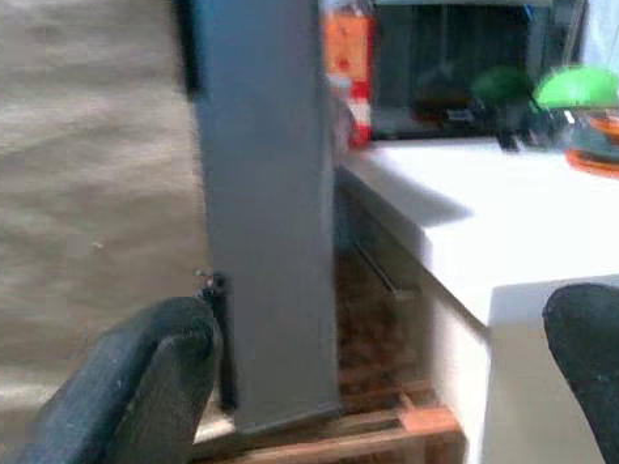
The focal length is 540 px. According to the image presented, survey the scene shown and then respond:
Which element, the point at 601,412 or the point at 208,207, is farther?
the point at 208,207

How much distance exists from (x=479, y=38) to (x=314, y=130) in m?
0.739

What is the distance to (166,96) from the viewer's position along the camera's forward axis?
32.2 cm

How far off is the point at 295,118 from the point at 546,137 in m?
0.646

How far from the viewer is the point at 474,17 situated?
0.946 metres

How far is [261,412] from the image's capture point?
0.409m

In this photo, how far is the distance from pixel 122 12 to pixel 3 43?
2.56 inches

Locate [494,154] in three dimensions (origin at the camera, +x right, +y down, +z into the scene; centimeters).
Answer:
(29.4, -12.3, 82.7)

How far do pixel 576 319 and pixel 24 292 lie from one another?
13.21 inches

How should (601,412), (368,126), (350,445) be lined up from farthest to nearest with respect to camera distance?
(368,126), (350,445), (601,412)

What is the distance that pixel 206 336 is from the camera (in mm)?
90

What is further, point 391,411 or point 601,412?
point 391,411

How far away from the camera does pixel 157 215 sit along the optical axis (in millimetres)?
339

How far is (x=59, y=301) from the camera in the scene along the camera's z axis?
0.343 metres

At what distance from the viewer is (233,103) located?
333mm

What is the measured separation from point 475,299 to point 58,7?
1.107ft

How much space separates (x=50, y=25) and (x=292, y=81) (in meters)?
0.138

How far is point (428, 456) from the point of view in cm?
48.8

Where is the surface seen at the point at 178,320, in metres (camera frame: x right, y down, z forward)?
(-0.020, 0.014, 0.082)

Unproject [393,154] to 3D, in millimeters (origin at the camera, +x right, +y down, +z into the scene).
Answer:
(132, -121, 825)

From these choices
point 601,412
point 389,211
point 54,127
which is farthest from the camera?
point 389,211

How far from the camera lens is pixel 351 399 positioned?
50.0cm

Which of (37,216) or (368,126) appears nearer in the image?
(37,216)
